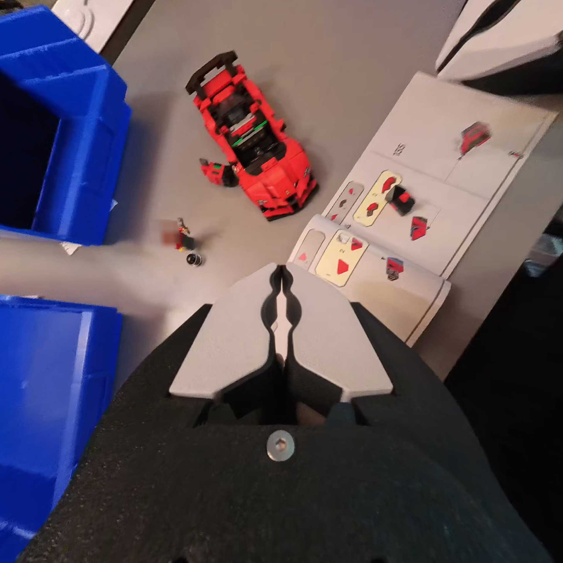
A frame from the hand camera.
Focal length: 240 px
Input: What is the depth value of the spot at pixel (132, 57)?
[A] 187 mm [B] 103 mm [C] 341 mm [D] 56 mm
Output: [C] 341 mm
Input: Any idea how far the spot at pixel (365, 112) is from the open instruction booklet at (426, 195)?
[A] 111 mm [B] 70 mm [C] 45 mm [D] 28 mm
Output: [A] 111 mm
Input: What's the 3D distance the red lego car at (252, 143) to the black helmet at (193, 259)?
[A] 141 mm [B] 45 mm [C] 251 mm [D] 79 mm
Output: [A] 141 mm
Input: Depth-wise, how much farther is the red lego car at (252, 143) than the spot at pixel (332, 371)?
[A] 187 mm [B] 94 mm
Output: [A] 187 mm
